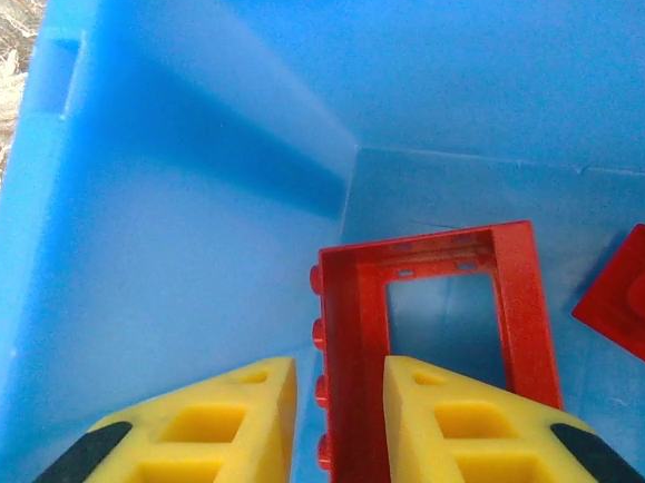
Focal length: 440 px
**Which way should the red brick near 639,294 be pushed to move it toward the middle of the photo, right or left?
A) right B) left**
B

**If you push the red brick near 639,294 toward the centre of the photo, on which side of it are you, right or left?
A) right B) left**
A

